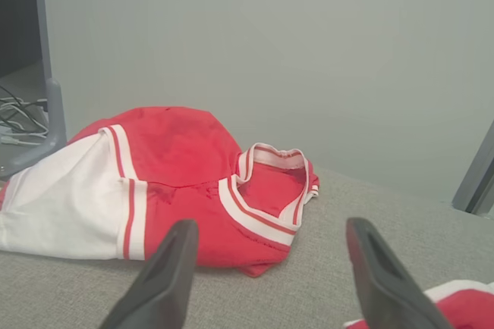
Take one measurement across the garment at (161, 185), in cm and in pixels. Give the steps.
Actual size ≈ 23.5 cm
Edges: (19, 172), (309, 200)
Apparent size = √((309 − 19)² + (200 − 172)²) = 291 px
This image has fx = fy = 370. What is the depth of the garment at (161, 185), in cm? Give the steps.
Distance = focal length × actual size / apparent size = 370 × 23.5 / 291 = 29.9 cm
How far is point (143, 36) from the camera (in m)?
0.746
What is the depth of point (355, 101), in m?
0.671
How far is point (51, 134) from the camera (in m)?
0.933
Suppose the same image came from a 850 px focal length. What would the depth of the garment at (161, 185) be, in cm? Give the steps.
Distance = focal length × actual size / apparent size = 850 × 23.5 / 291 = 68.6 cm
